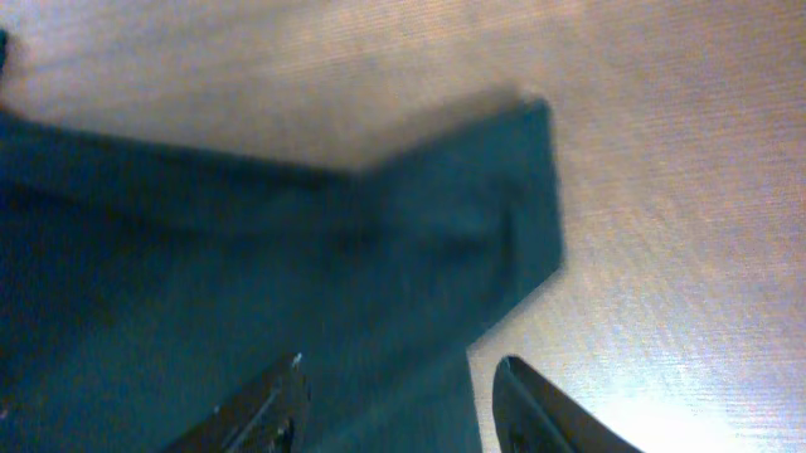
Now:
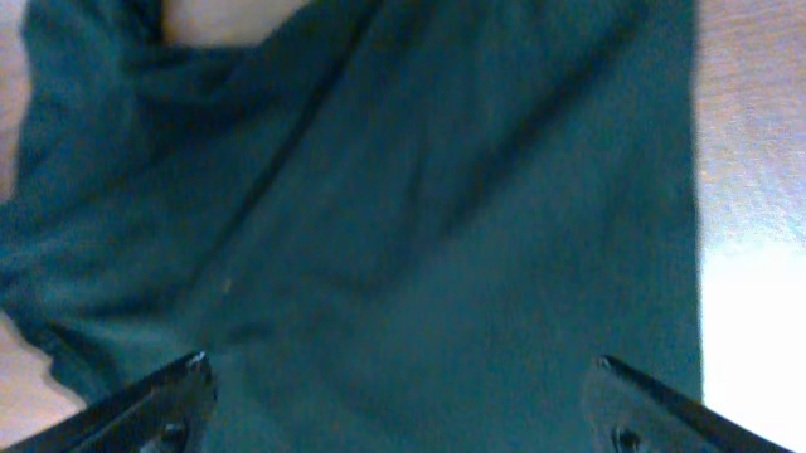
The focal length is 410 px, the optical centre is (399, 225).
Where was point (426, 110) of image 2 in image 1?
[264, 211]
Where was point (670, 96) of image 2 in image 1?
[484, 220]
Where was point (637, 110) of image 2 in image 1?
[457, 229]
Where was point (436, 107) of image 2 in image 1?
[274, 209]
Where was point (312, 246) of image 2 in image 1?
[117, 353]
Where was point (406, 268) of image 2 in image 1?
[222, 385]
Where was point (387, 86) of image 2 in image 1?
[228, 183]
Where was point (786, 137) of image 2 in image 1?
[577, 266]
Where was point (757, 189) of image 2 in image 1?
[561, 313]
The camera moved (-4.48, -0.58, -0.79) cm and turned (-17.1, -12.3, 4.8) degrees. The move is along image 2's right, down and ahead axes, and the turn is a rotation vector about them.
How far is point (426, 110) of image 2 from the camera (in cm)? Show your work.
Same point in image 1: (264, 211)
Lens distortion: small
Without the rotation = (264, 211) rotated by (17.1, 12.3, -4.8) degrees = (347, 95)
Shift in x = 347 − 426 = -79 px
Pixels from centre = 347 − 399 = -52 px
Depth = (focal length × move right − pixels from centre × move ahead) / shift = (410 × (-4.48) − (-52) × (-0.79)) / (-79) = (-1836.8 − 41.08) / (-79) = -1877.88 / (-79) = 23.8 cm
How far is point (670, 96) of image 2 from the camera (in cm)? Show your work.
Same point in image 1: (484, 220)
Lens distortion: small
Without the rotation = (484, 220) rotated by (17.1, 12.3, -4.8) degrees = (584, 75)
Shift in x = 584 − 670 = -86 px
Pixels from centre = 584 − 399 = 185 px
Depth = (focal length × move right − pixels from centre × move ahead) / shift = (410 × (-4.48) − 185 × (-0.79)) / (-86) = (-1836.8 − (-146.15)) / (-86) = -1690.65 / (-86) = 19.7 cm
